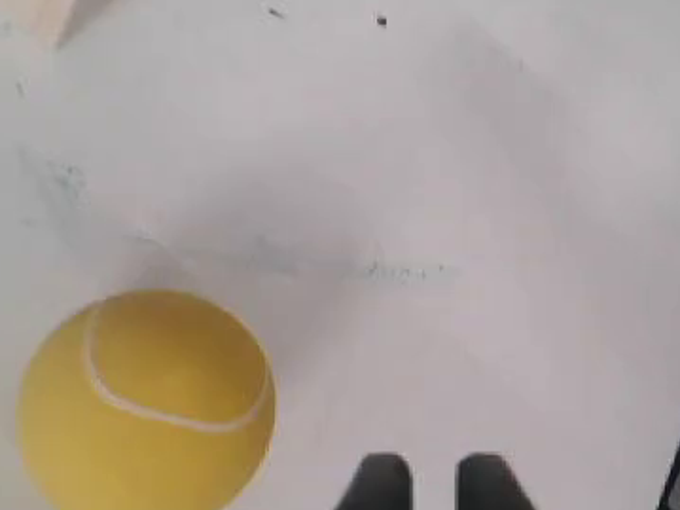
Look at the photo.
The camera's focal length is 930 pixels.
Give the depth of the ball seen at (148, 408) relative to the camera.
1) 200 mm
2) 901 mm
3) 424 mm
1
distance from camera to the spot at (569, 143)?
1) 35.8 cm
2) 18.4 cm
1
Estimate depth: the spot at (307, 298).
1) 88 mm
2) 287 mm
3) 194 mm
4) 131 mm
2
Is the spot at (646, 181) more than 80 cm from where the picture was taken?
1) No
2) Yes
1
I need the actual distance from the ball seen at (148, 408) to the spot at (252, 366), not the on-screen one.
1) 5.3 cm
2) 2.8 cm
2
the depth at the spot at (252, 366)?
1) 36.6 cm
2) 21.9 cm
2
